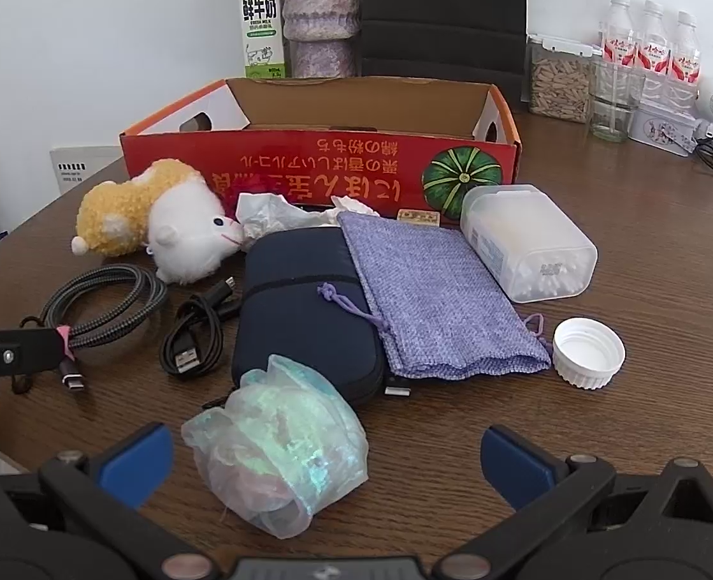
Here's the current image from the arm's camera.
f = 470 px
Which is closer to where the photo was taken from, the spot at pixel column 55, row 167 or the spot at pixel column 708, row 489? the spot at pixel column 708, row 489
Which is closer to where the photo was taken from, the spot at pixel column 359, row 319 or the spot at pixel column 99, row 304? the spot at pixel column 359, row 319
Which is closer to where the photo was taken from, the spot at pixel column 640, row 210 or the spot at pixel column 54, row 112? the spot at pixel column 640, row 210
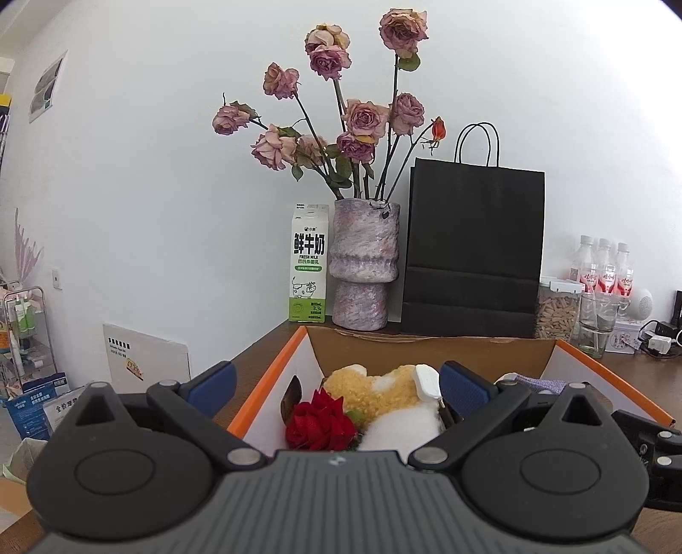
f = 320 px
Which is closer to where the photo was taken from, the spot at pixel column 113, row 377 or the spot at pixel column 267, row 229? the spot at pixel column 267, row 229
Which is closer to where the photo was taken from, the spot at pixel column 307, row 374 or the spot at pixel column 115, row 248? the spot at pixel column 307, row 374
Which is closer to where the photo was taken from, the spot at pixel column 97, row 292 or the spot at pixel column 463, row 56? the spot at pixel column 463, row 56
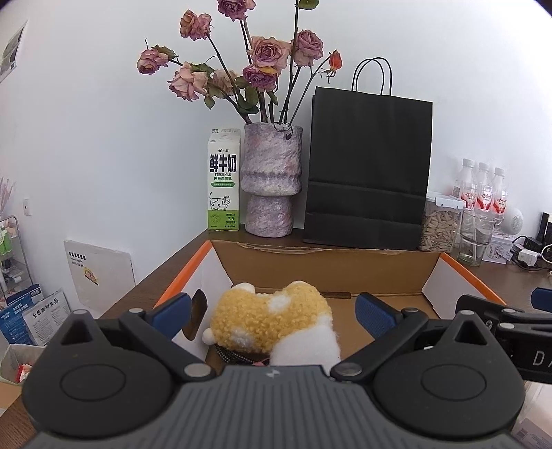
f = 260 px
Which is closer to where the photo was taken from, the spot at pixel column 134, row 37 or the spot at pixel column 278, row 269? the spot at pixel column 278, row 269
Which is closer to where the photo was taken from, the spot at pixel column 241, row 212 or the spot at pixel column 267, row 320? the spot at pixel column 267, row 320
Which is closer to where the photo was taken from, the spot at pixel column 136, row 53 or the spot at pixel column 399, row 40? the spot at pixel column 399, row 40
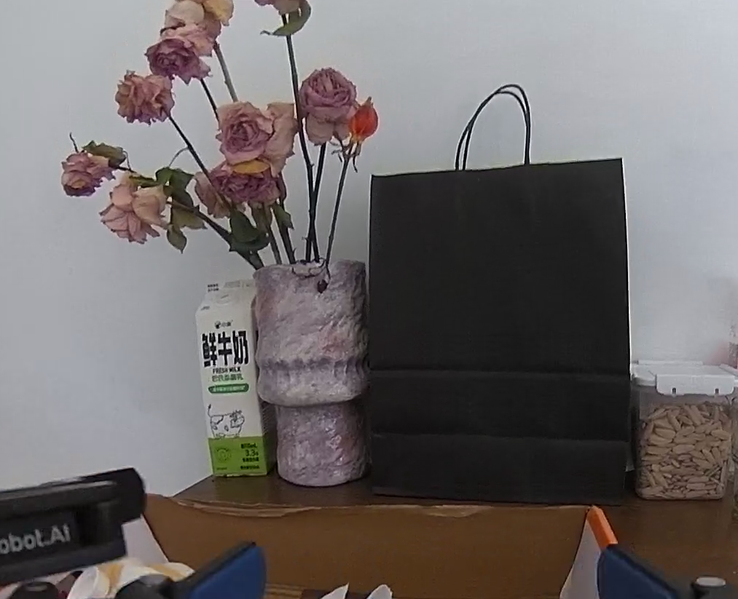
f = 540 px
Which is closer to where the photo was taken from, the spot at pixel column 216, row 208 or the spot at pixel column 148, row 413? the spot at pixel column 216, row 208
Which is closer to where the photo was taken from, the spot at pixel column 385, row 391 or the spot at pixel column 495, row 529? the spot at pixel column 495, row 529
Which is closer to where the photo was taken from, the spot at pixel column 628, row 28 or the spot at pixel column 374, row 552? the spot at pixel column 374, row 552
